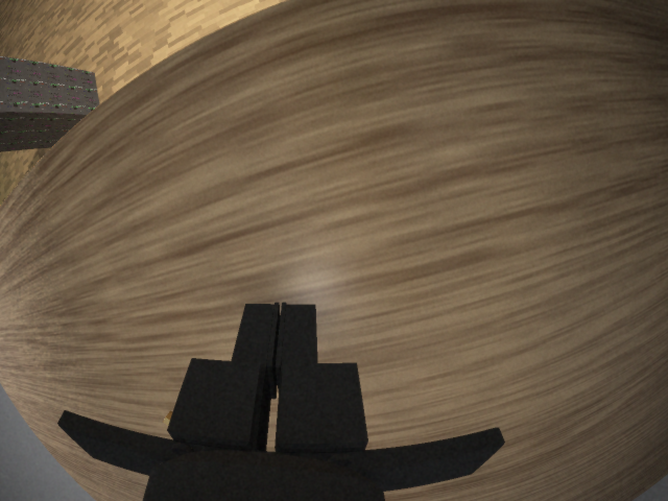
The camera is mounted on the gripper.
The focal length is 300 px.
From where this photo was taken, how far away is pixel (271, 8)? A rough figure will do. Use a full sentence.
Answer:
Seen from the camera, pixel (271, 8) lies at a depth of 87 millimeters.
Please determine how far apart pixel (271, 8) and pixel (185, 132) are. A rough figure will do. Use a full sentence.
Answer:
The distance separating pixel (271, 8) and pixel (185, 132) is roughly 60 millimeters.
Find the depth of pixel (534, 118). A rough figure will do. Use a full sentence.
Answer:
Relative to the camera, pixel (534, 118) sits at a depth of 90 millimeters.
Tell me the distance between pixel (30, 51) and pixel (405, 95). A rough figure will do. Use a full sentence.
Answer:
In the real scene, pixel (30, 51) and pixel (405, 95) are separated by 2149 millimeters, point to point.
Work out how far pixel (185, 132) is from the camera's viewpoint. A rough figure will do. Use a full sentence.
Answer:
Along the camera's viewing axis, pixel (185, 132) is 103 millimeters out.
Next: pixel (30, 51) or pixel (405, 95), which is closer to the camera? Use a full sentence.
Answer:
Between pixel (30, 51) and pixel (405, 95), the one closer to the camera is pixel (405, 95).
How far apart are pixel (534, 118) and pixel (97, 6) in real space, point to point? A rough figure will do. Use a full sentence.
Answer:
The segment joining pixel (534, 118) and pixel (97, 6) has a length of 1689 millimeters.
